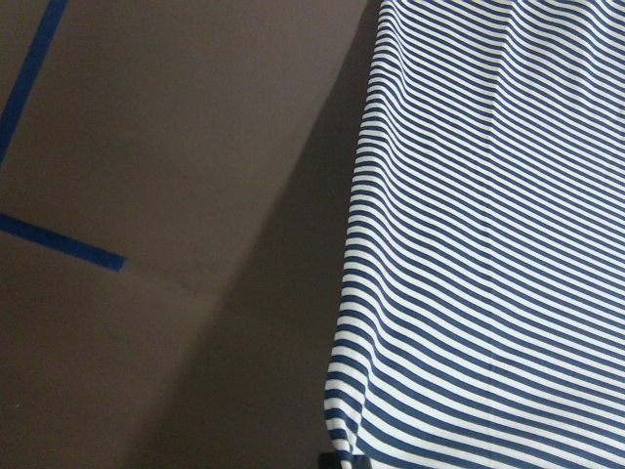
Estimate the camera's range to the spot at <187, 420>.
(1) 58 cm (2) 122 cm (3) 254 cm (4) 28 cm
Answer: 4
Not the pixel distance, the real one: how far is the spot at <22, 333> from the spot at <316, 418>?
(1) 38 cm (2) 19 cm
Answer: 2
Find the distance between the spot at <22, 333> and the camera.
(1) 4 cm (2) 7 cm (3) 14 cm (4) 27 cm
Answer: 4
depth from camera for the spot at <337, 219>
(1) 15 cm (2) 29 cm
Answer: 2
